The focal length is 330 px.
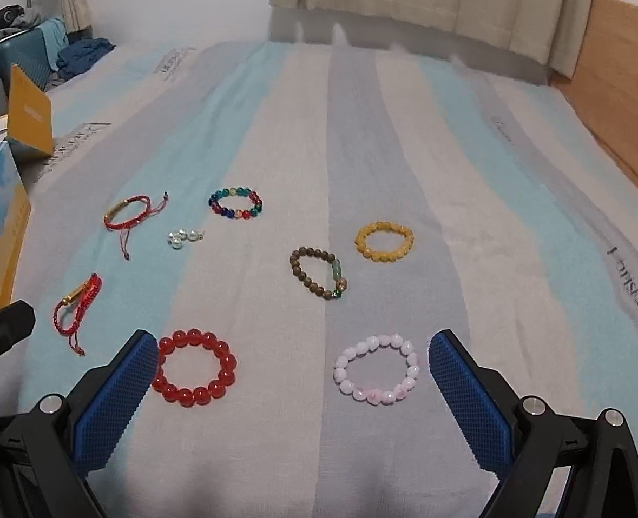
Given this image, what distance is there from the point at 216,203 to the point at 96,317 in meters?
0.20

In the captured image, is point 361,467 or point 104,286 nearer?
point 361,467

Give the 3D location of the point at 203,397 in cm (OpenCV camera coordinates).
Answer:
(-8.9, 11.1, 23.5)

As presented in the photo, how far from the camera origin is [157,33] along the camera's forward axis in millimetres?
1008

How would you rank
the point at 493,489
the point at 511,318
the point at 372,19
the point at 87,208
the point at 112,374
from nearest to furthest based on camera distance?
1. the point at 112,374
2. the point at 493,489
3. the point at 511,318
4. the point at 87,208
5. the point at 372,19

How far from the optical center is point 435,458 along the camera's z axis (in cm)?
22.1

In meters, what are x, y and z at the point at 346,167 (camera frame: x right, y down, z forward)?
(0.043, -0.141, 0.503)

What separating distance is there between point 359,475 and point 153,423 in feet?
0.53

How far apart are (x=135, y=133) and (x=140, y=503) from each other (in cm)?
61.1

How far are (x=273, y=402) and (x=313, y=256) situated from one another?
164mm

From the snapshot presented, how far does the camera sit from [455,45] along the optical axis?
3.459 feet

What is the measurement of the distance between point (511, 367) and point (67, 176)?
669 millimetres

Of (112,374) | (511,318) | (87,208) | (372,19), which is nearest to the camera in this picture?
(112,374)

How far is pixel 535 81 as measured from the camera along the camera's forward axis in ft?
3.59

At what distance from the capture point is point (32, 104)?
1.166ft

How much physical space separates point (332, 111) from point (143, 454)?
0.69 m

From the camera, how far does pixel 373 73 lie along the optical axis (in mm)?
891

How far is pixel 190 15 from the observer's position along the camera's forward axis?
0.97m

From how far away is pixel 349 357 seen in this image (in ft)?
0.91

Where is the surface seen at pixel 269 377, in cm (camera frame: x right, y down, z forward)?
(-3.9, 9.8, 26.0)

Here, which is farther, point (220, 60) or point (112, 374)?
point (220, 60)

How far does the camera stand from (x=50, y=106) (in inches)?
17.63

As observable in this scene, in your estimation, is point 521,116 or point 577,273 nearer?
point 577,273
